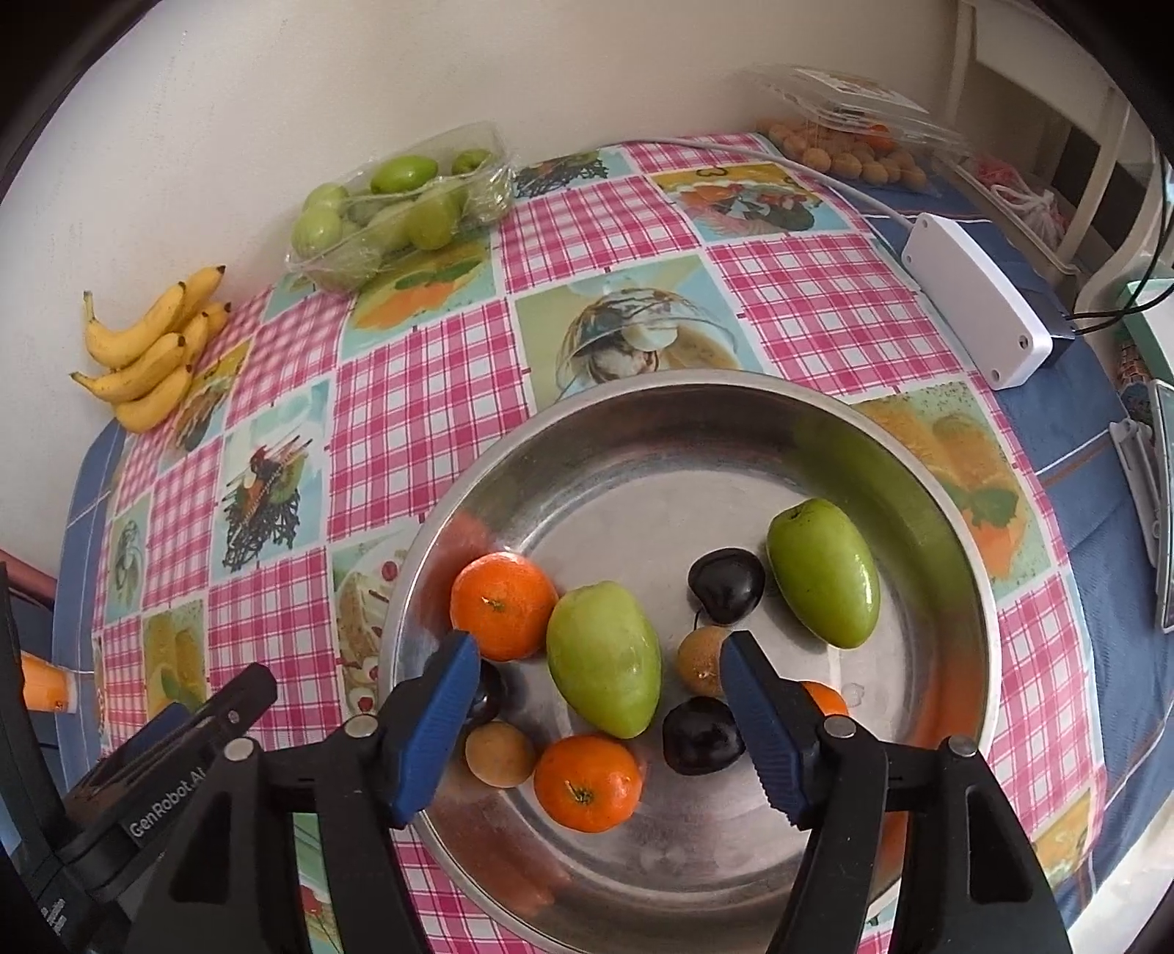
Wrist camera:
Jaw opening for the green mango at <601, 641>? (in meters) 0.037 m wide.
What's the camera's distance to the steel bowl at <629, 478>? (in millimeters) Roughly 189 mm.
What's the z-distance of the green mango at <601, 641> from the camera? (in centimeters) Estimated at 13.7 cm.
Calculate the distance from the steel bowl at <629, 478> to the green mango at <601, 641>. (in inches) Straight line: 3.0 in.
